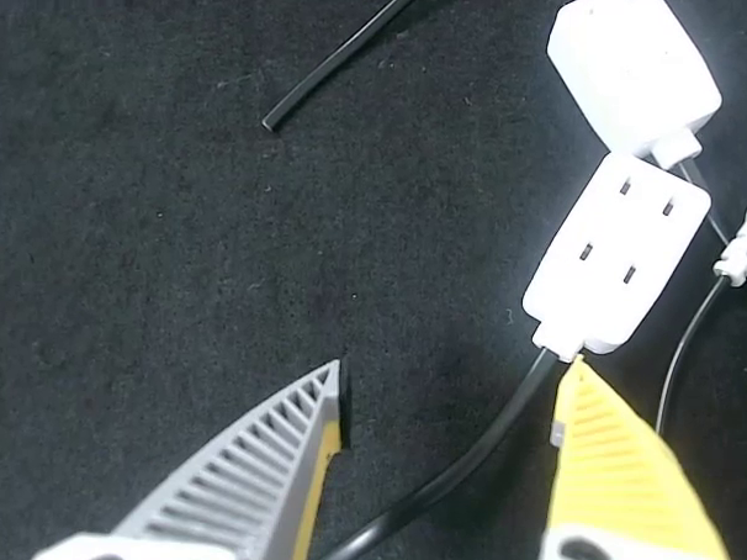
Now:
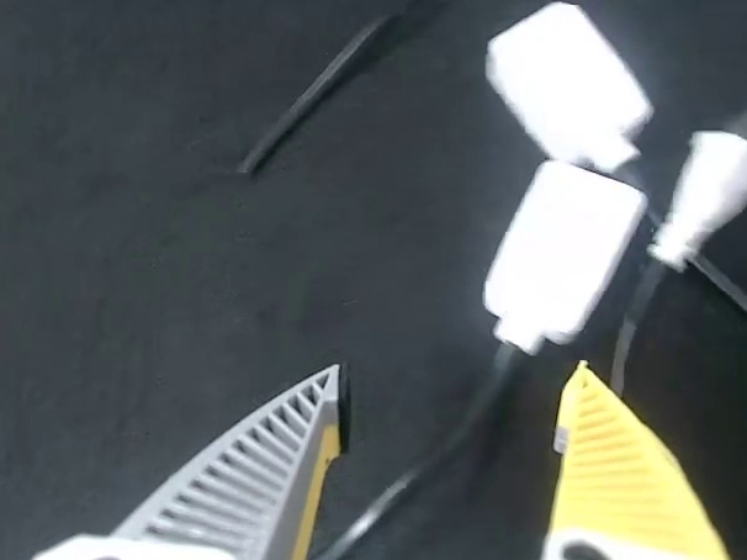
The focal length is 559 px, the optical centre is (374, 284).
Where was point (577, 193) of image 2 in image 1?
[638, 189]
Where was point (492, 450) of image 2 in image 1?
[512, 461]
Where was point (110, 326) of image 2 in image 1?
[101, 283]
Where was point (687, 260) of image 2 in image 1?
[745, 274]
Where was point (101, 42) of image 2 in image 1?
out of view
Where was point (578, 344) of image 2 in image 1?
[617, 355]
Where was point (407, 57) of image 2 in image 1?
[455, 18]
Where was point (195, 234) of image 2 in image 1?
[203, 192]
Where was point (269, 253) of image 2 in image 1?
[284, 221]
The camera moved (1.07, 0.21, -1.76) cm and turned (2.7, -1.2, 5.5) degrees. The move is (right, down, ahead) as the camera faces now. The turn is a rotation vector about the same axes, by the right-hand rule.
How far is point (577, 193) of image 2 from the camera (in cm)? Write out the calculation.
In image 1: (638, 189)
Lens distortion: small
Corrected for the turn = (638, 189) rotated by (-2.7, 1.2, -5.5) degrees = (641, 190)
Disparity in x = 641 - 577 = 64 px
Pixels from centre = 641 - 374 = 267 px
Depth = (focal length × move right - pixels from centre × move ahead) / disparity = (559 × 1.07 - 267 × (-1.76)) / 64 = (598.13 - (-469.92)) / 64 = 1068.05 / 64 = 16.7 cm
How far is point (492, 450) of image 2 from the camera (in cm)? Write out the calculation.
In image 1: (512, 461)
Lens distortion: small
Corrected for the turn = (512, 461) rotated by (-2.7, 1.2, -5.5) degrees = (545, 476)
Disparity in x = 545 - 492 = 53 px
Pixels from centre = 545 - 374 = 171 px
Depth = (focal length × move right - pixels from centre × move ahead) / disparity = (559 × 1.07 - 171 × (-1.76)) / 53 = (598.13 - (-300.96)) / 53 = 899.09 / 53 = 17.0 cm
